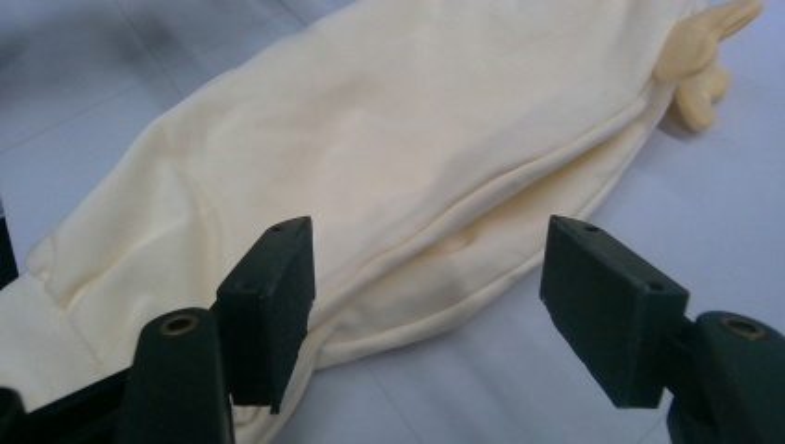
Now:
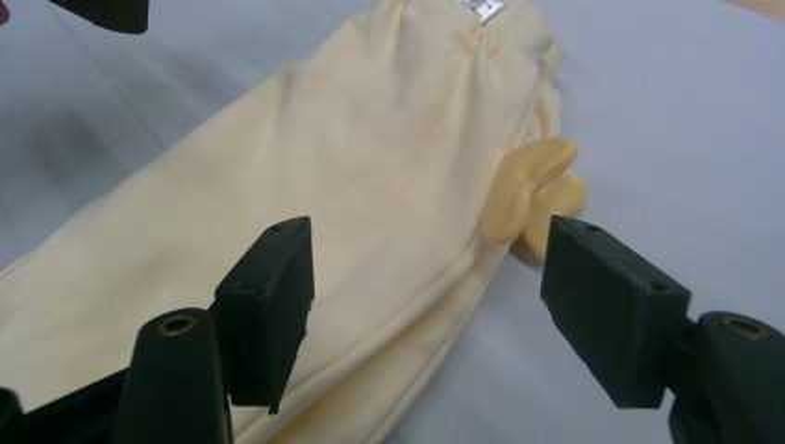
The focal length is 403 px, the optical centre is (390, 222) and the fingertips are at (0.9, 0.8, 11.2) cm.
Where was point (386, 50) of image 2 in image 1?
out of view
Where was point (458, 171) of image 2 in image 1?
[627, 37]
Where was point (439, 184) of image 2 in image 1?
[608, 47]
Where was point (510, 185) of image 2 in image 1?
[691, 36]
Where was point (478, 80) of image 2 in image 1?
out of view
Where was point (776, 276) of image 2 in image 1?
out of view
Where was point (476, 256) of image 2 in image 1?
[650, 100]
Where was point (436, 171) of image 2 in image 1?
[604, 38]
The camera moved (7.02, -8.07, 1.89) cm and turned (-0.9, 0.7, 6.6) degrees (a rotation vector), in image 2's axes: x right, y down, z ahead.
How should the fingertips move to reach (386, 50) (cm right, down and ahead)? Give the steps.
Same point in image 1: out of view, so can't triangulate
Depth ≈ 20.6 cm
Right of the camera = (x − centre x) × depth ÷ focal length = (386 − 390) × 20.6 ÷ 403 = -0.2 cm
Down from the camera = (y − centre y) × depth ÷ focal length = (50 − 222) × 20.6 ÷ 403 = -8.8 cm
Offset = (right, down, depth) − fingertips = (-0.2, -8.8, 20.6) − (0.9, 0.8, 11.2) = (-1.1, -9.6, 9.4) cm
Is that point where the fingertips would close? no
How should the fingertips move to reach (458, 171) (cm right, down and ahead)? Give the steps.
Same point in image 1: (627, 37)
Lens distortion: small
With the camera's turn undone = (627, 37) rotated by (0.9, -0.7, -6.6) degrees = (599, 5)
Shift in y = 5 − 171 = -166 px
Pixels from centre = 5 − 222 = -217 px
Depth = (focal length × move down − pixels from centre × move ahead) ÷ shift = (403 × (-8.07) − (-217) × 1.89) ÷ (-166) = (-3252.21 − (-410.13)) ÷ (-166) = -2842.08 ÷ (-166) = 17.1 cm
Right of the camera = (x − centre x) × depth ÷ focal length = (458 − 390) × 17.1 ÷ 403 = 2.9 cm
Down from the camera = (y − centre y) × depth ÷ focal length = (171 − 222) × 17.1 ÷ 403 = -2.2 cm
Offset = (right, down, depth) − fingertips = (2.9, -2.2, 17.1) − (0.9, 0.8, 11.2) = (2.0, -3.0, 5.9) cm
Is that point where the fingertips would close? no
